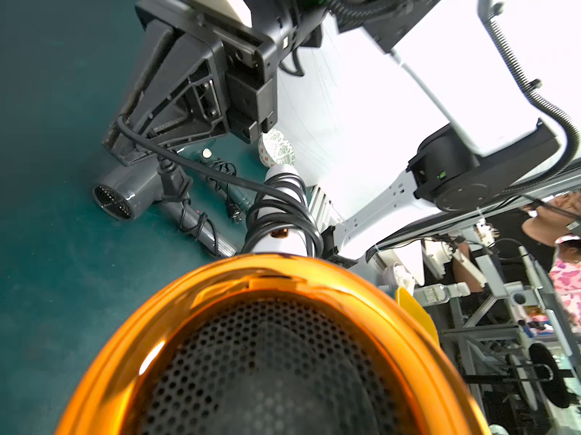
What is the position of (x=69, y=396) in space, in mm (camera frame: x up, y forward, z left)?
(-186, 254, 245)

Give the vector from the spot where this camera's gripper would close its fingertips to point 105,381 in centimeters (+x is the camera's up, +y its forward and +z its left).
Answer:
(1.4, -4.5, 3.3)

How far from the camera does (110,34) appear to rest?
453 millimetres

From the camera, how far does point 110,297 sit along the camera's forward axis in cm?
31.1

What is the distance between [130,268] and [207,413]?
1.164 feet

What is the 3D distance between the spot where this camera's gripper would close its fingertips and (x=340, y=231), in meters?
0.450

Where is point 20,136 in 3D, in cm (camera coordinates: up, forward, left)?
(10.2, 29.5, 36.5)

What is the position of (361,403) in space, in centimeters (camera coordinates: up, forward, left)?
(-4.2, 6.2, -1.7)

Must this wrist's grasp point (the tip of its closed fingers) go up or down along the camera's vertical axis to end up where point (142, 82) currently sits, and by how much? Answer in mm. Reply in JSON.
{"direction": "up", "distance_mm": 121}

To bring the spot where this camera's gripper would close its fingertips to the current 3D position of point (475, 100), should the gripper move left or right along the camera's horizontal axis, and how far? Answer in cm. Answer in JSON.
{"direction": "right", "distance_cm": 18.5}

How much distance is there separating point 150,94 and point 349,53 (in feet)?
1.943

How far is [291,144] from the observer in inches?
30.24

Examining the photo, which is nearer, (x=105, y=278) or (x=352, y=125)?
(x=105, y=278)

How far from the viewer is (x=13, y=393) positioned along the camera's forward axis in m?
0.226

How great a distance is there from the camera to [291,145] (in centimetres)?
76.9

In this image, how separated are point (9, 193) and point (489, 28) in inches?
20.52

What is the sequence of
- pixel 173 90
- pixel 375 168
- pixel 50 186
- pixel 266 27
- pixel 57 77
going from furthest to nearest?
pixel 375 168 → pixel 57 77 → pixel 50 186 → pixel 266 27 → pixel 173 90

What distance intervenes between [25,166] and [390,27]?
1.441ft

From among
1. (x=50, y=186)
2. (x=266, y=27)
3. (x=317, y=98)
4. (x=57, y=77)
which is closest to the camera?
(x=266, y=27)

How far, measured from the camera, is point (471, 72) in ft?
0.736

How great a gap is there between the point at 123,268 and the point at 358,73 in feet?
2.080

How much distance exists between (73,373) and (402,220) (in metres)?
0.487

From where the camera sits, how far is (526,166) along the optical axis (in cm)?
29.8

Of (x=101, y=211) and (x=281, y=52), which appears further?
(x=101, y=211)

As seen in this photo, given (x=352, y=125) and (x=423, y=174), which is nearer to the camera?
(x=423, y=174)

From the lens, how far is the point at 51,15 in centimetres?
38.1

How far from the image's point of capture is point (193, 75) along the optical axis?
134mm
